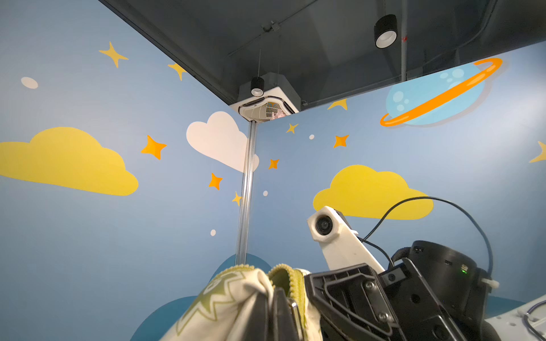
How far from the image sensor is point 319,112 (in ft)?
2.56

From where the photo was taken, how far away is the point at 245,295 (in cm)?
9.0

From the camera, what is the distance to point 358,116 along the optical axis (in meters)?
0.69

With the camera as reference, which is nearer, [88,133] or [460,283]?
[460,283]

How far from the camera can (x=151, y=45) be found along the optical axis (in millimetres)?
563

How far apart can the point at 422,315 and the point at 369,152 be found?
0.60 meters

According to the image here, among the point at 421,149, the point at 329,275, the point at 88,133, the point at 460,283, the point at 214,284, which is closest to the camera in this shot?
the point at 214,284

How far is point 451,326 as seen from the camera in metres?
0.13

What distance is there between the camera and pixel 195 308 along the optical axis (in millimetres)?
93

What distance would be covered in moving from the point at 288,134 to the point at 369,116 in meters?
0.32

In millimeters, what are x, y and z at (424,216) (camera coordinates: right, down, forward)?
(449, 76, 549)

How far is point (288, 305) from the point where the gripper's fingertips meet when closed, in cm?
1.3

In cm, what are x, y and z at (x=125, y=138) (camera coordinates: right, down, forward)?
(-38.2, -12.4, 50.8)

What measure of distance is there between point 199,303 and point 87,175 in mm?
532

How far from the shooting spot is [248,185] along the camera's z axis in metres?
0.88

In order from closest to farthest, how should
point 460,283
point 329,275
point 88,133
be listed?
point 329,275 → point 460,283 → point 88,133

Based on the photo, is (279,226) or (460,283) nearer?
(460,283)

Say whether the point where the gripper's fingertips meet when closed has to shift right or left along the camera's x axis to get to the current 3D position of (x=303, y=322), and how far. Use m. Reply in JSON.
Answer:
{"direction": "right", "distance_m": 0.019}

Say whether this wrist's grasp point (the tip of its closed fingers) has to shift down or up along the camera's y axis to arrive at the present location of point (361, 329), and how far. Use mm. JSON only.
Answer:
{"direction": "down", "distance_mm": 28}

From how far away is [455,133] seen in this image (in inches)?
21.42

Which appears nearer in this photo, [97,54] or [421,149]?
[97,54]

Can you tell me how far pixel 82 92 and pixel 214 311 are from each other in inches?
23.45

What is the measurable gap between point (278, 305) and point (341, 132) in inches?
28.82

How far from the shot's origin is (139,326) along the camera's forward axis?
0.53 meters

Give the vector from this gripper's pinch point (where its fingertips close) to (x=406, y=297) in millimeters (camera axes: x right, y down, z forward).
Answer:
(107, 28, 52)

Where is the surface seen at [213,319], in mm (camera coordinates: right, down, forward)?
(-25, 56, 88)

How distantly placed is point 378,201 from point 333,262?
0.50 metres
